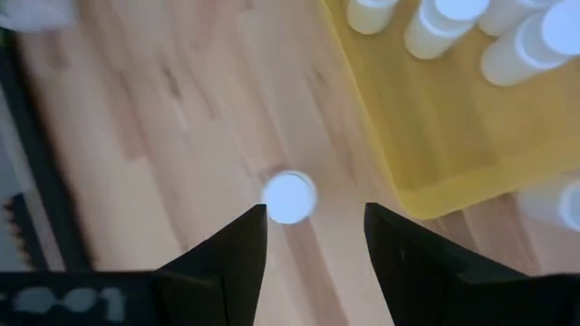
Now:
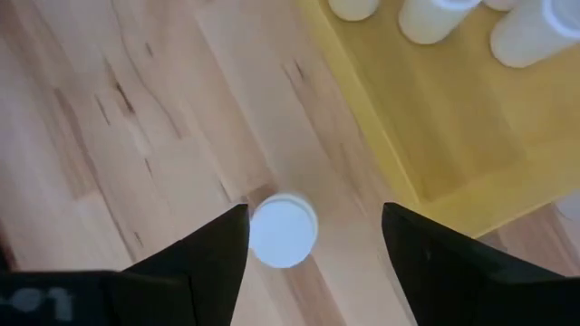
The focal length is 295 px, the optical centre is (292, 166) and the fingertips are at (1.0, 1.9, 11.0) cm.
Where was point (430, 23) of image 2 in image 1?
[425, 44]
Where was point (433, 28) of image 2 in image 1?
[429, 47]
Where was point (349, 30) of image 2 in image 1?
[360, 42]
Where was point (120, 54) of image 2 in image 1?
[173, 46]
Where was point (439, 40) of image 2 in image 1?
[435, 57]
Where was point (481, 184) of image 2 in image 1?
[459, 180]
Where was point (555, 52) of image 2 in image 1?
[528, 77]
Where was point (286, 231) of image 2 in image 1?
[290, 196]
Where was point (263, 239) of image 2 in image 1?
[273, 201]
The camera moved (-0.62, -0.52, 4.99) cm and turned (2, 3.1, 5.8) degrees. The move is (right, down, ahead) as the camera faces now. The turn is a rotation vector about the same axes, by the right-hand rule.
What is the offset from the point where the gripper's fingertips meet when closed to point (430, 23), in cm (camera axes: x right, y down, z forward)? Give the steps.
Match in image 1: (425, 44)
Lens distortion: small
Corrected for the turn = (425, 44) rotated by (-2, -3.1, -5.8) degrees = (393, 47)
Disparity in x = 393 − 430 = -37 px
Pixels from centre = 393 − 292 = 101 px
Depth = (focal length × move right − pixels from centre × move ahead) ÷ disparity = (295 × (-0.62) − 101 × 4.99) ÷ (-37) = (-182.9 − 503.99) ÷ (-37) = -686.89 ÷ (-37) = 18.6 cm
Right of the camera = (x − centre x) × depth ÷ focal length = (430 − 292) × 18.6 ÷ 295 = 8.7 cm
Down from the camera = (y − centre y) × depth ÷ focal length = (23 − 166) × 18.6 ÷ 295 = -9.0 cm
Offset = (right, down, depth) − fingertips = (8.7, -9.0, 18.6) − (1.0, 1.9, 11.0) = (7.7, -10.9, 7.6) cm
Between the fingers? no
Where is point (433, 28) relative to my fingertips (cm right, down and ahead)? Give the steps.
Match in image 1: (429, 47)
Lens distortion: small
Corrected for the turn = (429, 47) rotated by (-2, -3.1, -5.8) degrees = (397, 49)
Disparity in x = 397 − 433 = -36 px
Pixels from centre = 397 − 292 = 105 px
Depth = (focal length × move right − pixels from centre × move ahead) ÷ disparity = (295 × (-0.62) − 105 × 4.99) ÷ (-36) = (-182.9 − 523.95) ÷ (-36) = -706.85 ÷ (-36) = 19.6 cm
Right of the camera ≈ 9.5 cm
Down from the camera ≈ -9.3 cm
Offset = (right, down, depth) − fingertips = (9.5, -9.3, 19.6) − (1.0, 1.9, 11.0) = (8.5, -11.2, 8.6) cm
Between the fingers? no
